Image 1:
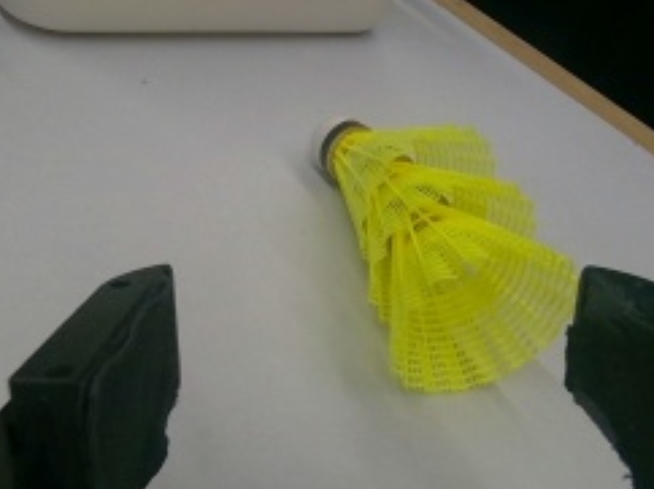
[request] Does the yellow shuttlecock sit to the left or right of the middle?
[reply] right
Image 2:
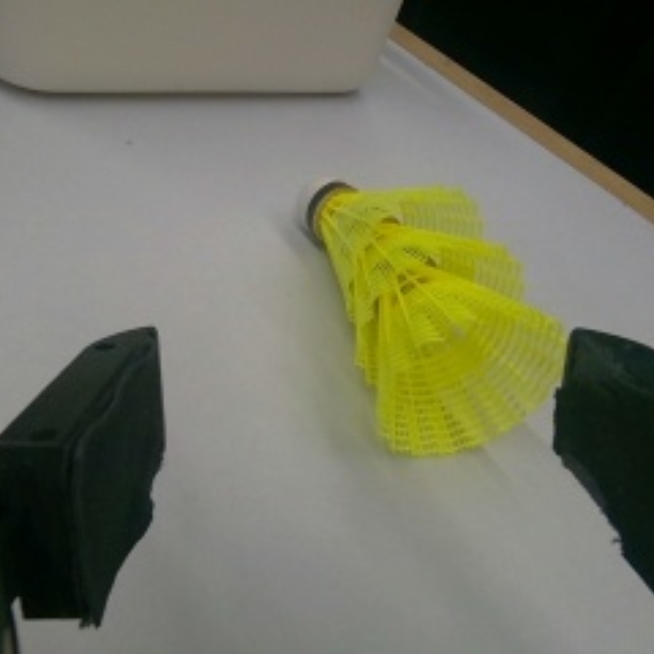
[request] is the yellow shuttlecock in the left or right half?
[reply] right
